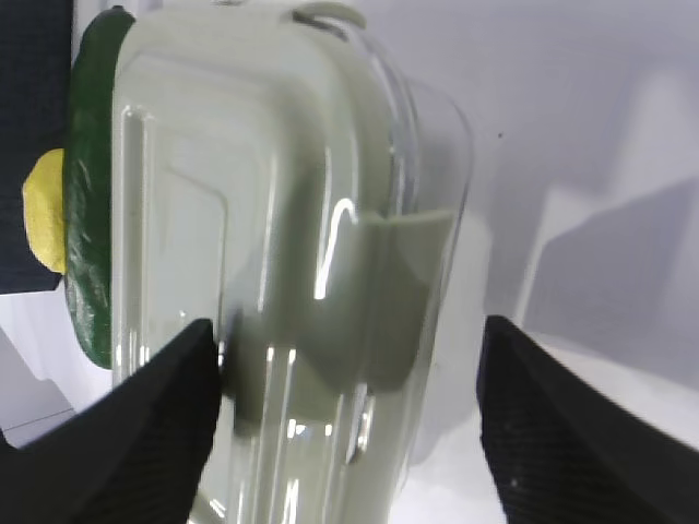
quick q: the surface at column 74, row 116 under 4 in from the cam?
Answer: nope
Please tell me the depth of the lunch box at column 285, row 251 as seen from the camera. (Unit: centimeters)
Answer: I'd estimate 9.3 cm.
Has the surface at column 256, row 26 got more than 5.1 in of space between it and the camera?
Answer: nope
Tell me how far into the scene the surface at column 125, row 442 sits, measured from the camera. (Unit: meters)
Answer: Depth: 0.073 m.
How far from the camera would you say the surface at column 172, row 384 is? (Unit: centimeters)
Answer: It's 8.9 cm away.
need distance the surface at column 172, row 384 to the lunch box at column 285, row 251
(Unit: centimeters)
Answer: Roughly 2.9 cm.
